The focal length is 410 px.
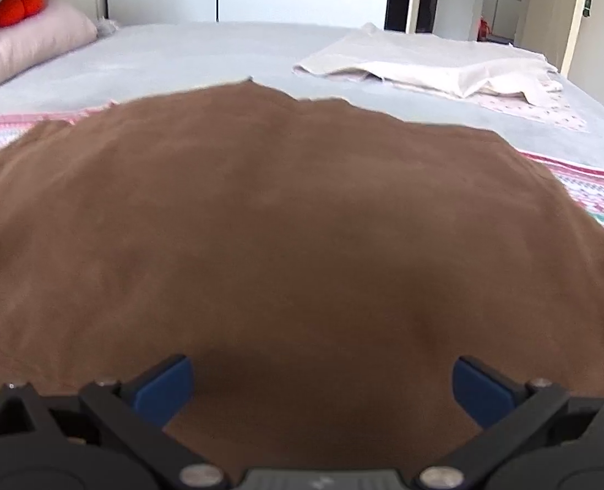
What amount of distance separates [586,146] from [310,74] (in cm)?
46.1

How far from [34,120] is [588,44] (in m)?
2.006

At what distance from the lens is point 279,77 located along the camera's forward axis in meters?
0.634

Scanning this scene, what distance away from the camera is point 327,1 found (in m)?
1.718

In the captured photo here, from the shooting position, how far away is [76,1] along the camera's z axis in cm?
165.5

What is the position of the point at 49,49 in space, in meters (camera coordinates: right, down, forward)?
(-0.692, -0.542, 0.875)

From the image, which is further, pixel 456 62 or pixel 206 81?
pixel 456 62

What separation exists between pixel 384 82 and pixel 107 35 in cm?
104.5

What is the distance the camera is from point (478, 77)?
0.645 metres

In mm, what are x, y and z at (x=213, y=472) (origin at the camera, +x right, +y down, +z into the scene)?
(-15, 36, 58)

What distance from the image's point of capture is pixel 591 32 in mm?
1309

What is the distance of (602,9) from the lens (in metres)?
1.195

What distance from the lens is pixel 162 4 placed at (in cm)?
183.3

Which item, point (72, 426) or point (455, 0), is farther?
point (455, 0)

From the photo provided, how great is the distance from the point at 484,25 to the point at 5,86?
3.747 meters

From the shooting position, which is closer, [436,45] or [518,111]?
[518,111]

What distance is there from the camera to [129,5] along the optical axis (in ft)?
6.077

